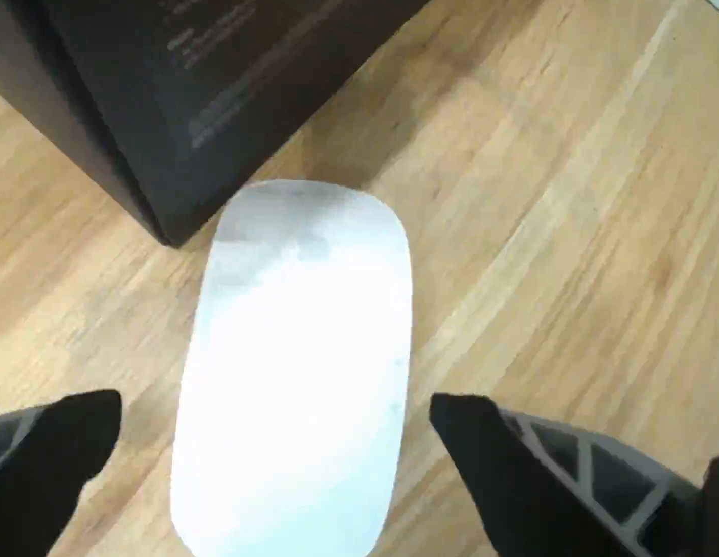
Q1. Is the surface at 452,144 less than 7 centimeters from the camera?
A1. No.

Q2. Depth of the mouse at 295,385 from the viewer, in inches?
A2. Roughly 4.9 inches.

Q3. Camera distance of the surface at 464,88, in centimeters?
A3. Roughly 17.7 centimeters.

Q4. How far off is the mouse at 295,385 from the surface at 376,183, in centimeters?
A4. Roughly 7.3 centimeters.

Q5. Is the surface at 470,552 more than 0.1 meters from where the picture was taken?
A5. Yes.

